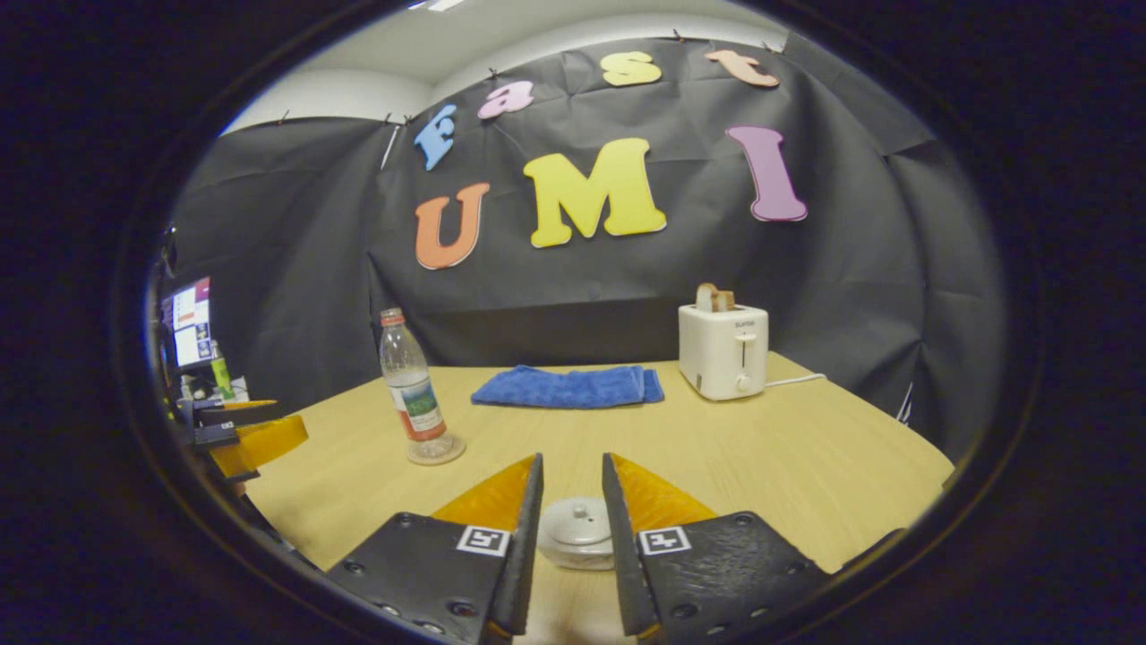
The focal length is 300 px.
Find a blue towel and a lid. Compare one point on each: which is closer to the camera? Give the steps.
Blue towel: at (568, 388), depth ≈ 55.2 cm
Lid: at (577, 528), depth ≈ 15.3 cm
Compare the depths: 15.3 < 55.2
Closer: lid
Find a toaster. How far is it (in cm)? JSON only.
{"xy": [721, 348], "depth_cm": 41.5}
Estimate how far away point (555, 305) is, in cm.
70.5
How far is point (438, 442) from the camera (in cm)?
33.8
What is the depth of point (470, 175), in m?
0.69
